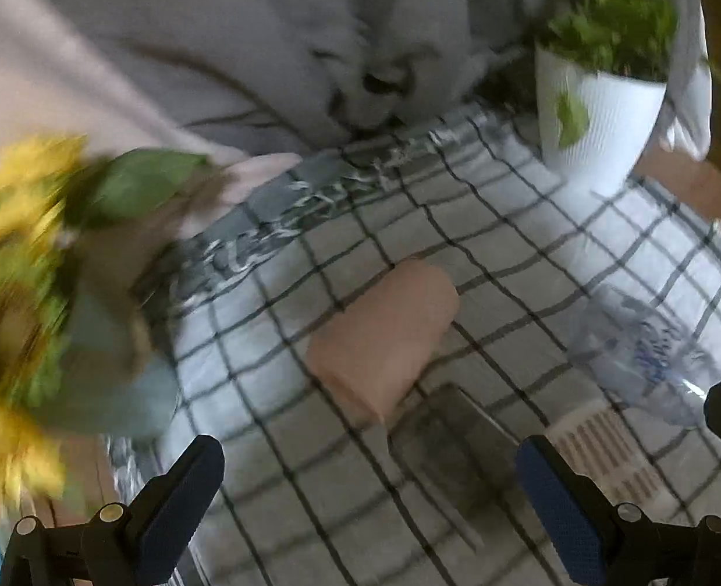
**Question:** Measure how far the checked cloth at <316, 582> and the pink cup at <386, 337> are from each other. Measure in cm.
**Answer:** approximately 18.7 centimetres

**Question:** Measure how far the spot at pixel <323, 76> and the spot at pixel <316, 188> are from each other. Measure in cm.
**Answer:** approximately 12.3 centimetres

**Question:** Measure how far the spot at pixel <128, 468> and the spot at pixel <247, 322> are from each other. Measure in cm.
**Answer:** approximately 20.2 centimetres

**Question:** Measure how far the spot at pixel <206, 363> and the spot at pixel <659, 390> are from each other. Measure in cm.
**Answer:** approximately 37.9 centimetres

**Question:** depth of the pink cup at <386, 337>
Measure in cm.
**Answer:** approximately 22.4 centimetres

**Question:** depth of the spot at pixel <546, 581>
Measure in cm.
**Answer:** approximately 15.9 centimetres

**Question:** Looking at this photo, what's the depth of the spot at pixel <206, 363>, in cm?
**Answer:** approximately 32.0 centimetres

